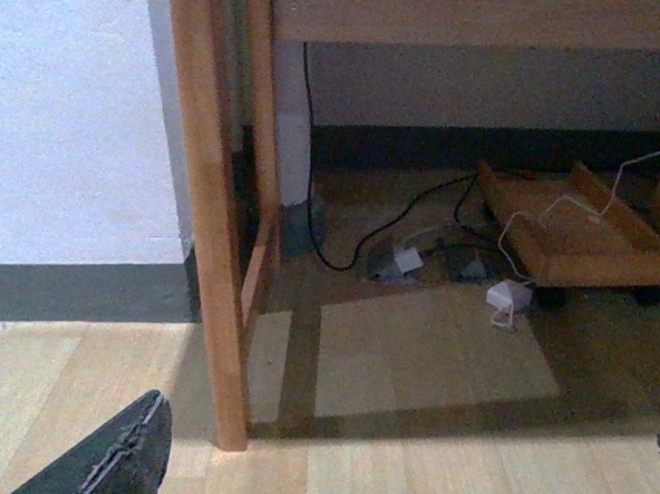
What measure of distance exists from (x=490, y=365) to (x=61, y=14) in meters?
0.76

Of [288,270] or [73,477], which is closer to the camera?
[73,477]

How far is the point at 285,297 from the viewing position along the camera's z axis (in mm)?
1075

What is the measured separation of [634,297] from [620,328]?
109 mm

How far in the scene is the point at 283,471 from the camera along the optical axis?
74.0cm

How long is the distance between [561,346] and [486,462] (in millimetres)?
295

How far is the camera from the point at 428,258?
1.20m

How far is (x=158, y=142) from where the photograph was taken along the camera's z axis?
91.1 cm

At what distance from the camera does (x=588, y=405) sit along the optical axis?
33.18 inches

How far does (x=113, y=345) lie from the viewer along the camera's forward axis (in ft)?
3.20

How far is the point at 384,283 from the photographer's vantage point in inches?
44.06

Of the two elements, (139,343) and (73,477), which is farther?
(139,343)

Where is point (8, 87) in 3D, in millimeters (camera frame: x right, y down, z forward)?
(-429, -213, 857)

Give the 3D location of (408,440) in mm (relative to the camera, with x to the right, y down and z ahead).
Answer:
(103, 253, 785)

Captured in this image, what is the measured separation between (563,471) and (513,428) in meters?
0.09

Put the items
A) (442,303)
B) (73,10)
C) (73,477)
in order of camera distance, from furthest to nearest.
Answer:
1. (442,303)
2. (73,10)
3. (73,477)

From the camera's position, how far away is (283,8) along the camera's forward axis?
96.2 centimetres

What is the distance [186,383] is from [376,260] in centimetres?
45.4

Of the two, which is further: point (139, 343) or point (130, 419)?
point (139, 343)

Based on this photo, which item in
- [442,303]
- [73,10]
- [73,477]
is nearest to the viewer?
[73,477]

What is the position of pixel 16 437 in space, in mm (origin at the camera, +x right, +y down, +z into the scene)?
(-404, 246, 795)

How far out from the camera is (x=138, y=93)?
0.87 meters

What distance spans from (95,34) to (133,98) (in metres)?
0.09
